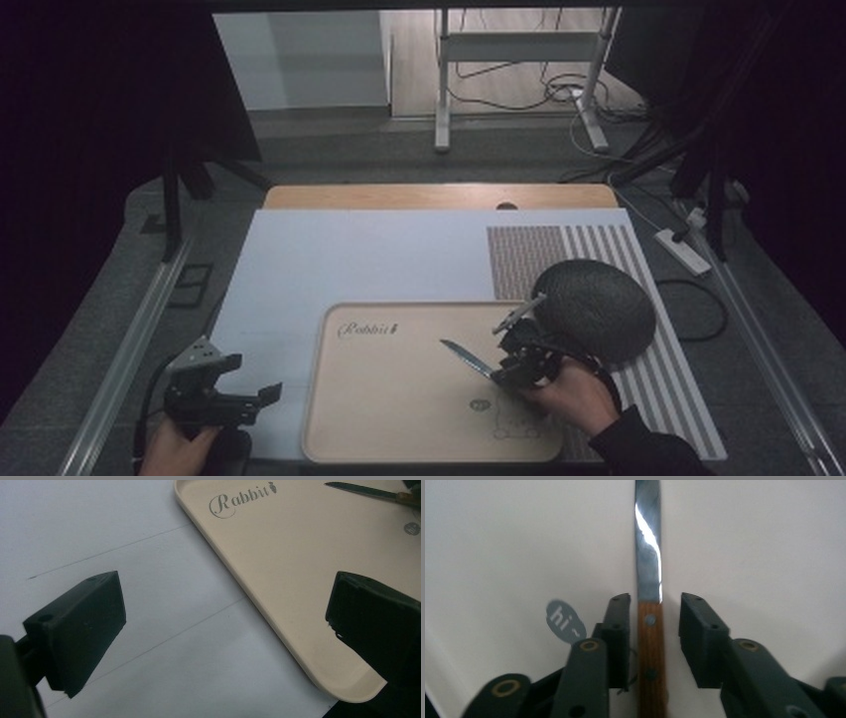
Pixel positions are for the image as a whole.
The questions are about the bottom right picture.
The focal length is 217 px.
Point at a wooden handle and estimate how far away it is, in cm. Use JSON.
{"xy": [651, 648], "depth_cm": 11.5}
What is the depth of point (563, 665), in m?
0.128
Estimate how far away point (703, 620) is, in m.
0.077
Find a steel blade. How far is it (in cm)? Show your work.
Location: (646, 543)
Edge pixels: (635, 541), (659, 540)
Size in the image = √((659 - 635)² + (541 - 540)²) = 24 px
True size ≈ 1.4 cm
Distance = focal length × true size / size in the image = 217 × 1.4 / 24 = 12.7 cm
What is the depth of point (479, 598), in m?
0.140
